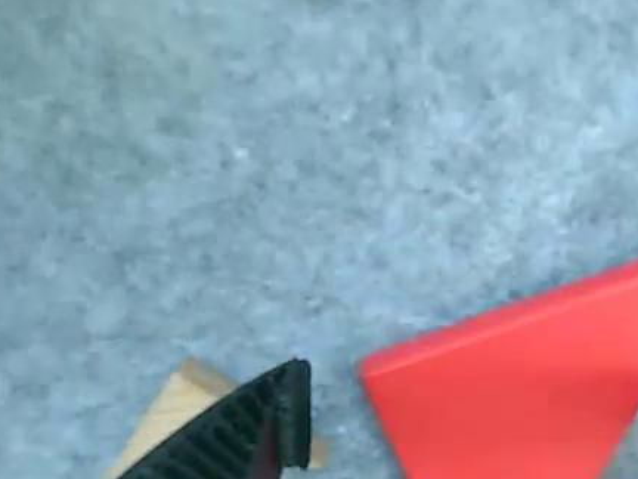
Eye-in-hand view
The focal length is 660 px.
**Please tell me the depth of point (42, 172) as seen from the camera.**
About 132 mm

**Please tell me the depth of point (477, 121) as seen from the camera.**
About 115 mm

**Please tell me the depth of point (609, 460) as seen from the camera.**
About 127 mm

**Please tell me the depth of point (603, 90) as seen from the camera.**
About 110 mm

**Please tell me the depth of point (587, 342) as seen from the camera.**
About 111 mm

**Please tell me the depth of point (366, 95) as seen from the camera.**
About 117 mm

